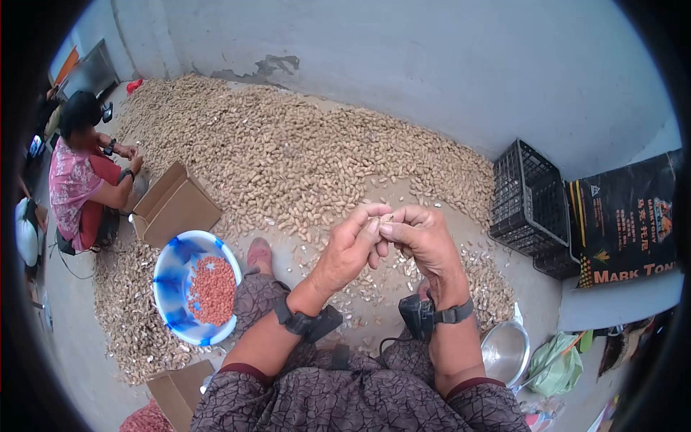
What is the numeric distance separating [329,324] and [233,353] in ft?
0.496

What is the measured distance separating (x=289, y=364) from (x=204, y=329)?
0.471m

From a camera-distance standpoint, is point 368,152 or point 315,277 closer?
point 315,277

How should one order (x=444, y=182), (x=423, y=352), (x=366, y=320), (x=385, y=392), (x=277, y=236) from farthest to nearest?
(x=444, y=182) > (x=277, y=236) > (x=366, y=320) > (x=423, y=352) > (x=385, y=392)

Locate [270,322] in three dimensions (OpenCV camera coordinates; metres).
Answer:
(-0.109, 0.139, 0.252)

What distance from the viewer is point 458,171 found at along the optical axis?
0.918 m

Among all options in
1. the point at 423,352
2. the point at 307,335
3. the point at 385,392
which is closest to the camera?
the point at 385,392

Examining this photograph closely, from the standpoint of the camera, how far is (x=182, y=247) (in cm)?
57.5

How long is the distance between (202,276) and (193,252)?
9.5 cm

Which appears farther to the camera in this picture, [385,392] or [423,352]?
[423,352]

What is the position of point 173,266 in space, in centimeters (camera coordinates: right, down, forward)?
(-61.0, 16.8, 55.0)

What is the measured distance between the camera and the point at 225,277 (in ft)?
2.108

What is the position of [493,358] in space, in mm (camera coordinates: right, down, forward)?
(534, 542, 591)

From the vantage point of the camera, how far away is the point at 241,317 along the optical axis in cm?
27.9

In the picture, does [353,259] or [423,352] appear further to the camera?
[423,352]

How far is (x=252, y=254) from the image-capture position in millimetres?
660

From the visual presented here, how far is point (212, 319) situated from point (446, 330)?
2.358 ft

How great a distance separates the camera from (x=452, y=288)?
250mm

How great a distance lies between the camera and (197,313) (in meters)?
0.576

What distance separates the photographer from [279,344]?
24.6 cm

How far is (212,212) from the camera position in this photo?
2.272ft

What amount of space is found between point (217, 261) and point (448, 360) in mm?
737

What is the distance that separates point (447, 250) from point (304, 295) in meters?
0.182
